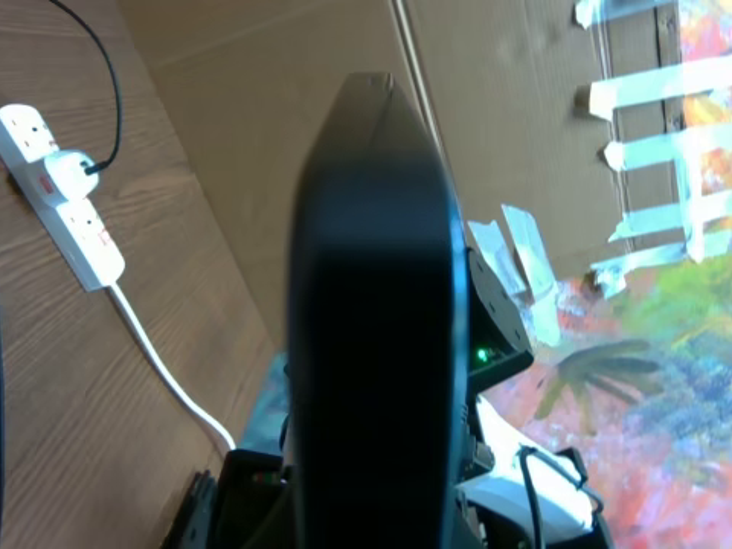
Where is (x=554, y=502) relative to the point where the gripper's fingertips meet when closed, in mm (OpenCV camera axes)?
(144, 143, 282)

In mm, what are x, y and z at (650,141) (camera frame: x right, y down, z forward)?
(502, -236, 855)

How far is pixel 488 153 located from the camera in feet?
2.897

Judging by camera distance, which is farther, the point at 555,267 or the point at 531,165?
the point at 555,267

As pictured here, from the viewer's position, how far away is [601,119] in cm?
84.6

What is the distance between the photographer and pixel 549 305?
3.290ft

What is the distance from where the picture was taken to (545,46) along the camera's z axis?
0.806 m

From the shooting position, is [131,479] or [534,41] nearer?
[131,479]

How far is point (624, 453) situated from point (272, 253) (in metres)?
0.935

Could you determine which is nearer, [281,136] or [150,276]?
[150,276]

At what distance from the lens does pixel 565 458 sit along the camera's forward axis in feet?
1.450

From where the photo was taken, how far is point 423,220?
1.99 inches

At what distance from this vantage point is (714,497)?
117.9 centimetres

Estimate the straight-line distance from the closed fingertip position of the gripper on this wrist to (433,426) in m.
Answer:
0.046

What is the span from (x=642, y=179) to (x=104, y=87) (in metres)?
0.902

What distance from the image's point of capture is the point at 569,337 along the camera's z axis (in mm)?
1031

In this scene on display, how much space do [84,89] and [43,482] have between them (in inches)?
19.66

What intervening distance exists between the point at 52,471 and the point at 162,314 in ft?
0.880

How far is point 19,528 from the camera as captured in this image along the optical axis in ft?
1.371

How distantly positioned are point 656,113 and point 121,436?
0.943 meters

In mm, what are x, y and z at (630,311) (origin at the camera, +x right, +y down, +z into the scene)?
(543, 76, 997)

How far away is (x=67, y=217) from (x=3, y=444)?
237 millimetres

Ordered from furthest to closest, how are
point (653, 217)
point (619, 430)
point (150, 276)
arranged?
point (619, 430) → point (653, 217) → point (150, 276)

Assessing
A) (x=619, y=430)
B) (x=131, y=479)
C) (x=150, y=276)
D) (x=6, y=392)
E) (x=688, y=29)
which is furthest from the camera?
(x=619, y=430)

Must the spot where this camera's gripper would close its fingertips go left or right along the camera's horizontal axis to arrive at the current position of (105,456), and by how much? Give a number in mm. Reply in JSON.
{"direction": "left", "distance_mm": 278}

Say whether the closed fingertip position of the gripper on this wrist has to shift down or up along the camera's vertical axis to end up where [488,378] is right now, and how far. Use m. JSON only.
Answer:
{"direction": "down", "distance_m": 0.022}

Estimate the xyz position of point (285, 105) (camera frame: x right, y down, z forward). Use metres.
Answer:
(-0.140, -0.297, 0.876)
